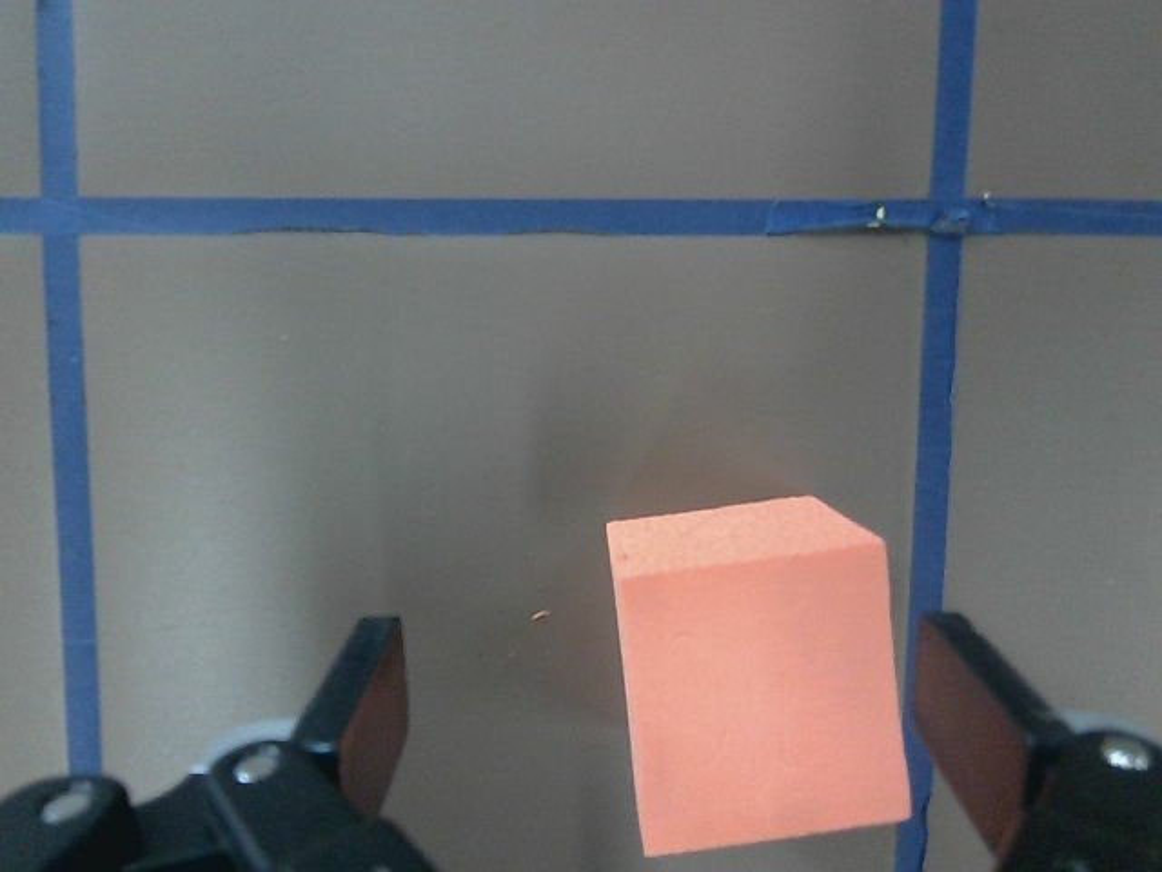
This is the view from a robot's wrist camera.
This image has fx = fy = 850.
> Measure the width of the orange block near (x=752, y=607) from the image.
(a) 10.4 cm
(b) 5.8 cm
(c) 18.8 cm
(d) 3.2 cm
b
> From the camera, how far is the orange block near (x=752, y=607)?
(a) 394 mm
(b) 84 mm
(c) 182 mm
c
